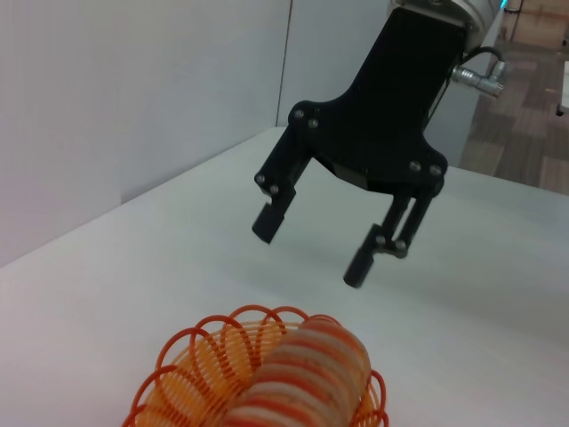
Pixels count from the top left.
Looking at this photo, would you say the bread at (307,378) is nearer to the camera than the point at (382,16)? yes
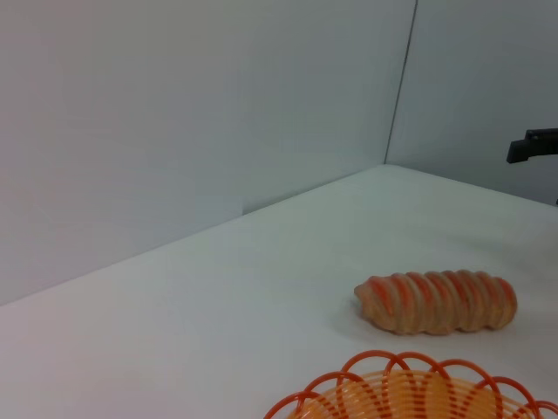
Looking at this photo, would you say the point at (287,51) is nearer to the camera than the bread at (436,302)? no
